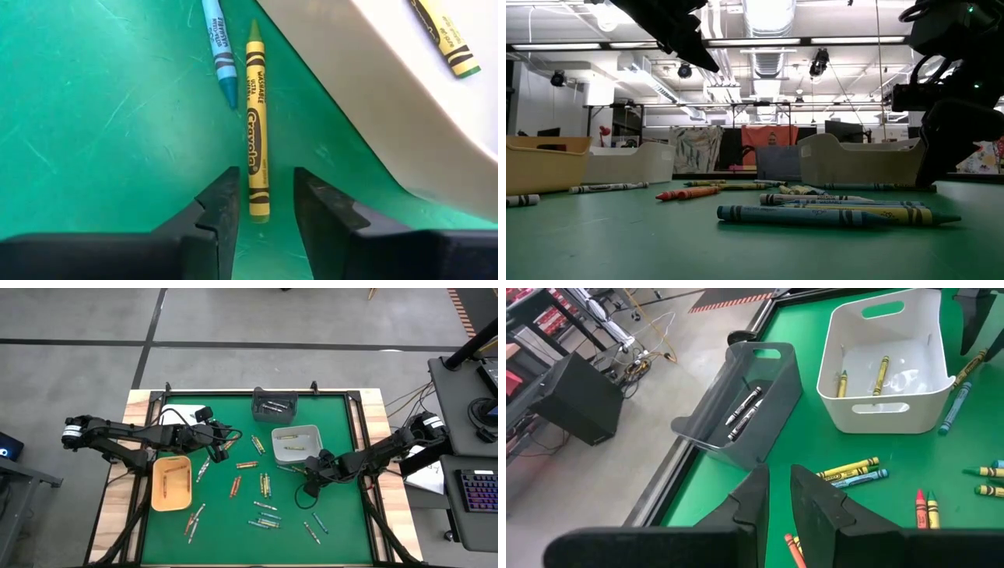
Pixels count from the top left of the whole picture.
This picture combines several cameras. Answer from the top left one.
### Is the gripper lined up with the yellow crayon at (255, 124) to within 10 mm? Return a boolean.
False

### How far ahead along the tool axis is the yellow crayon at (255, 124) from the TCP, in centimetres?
0.8 cm

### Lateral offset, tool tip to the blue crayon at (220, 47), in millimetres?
Left by 23 mm

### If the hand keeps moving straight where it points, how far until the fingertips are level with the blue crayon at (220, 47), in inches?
1.0 in

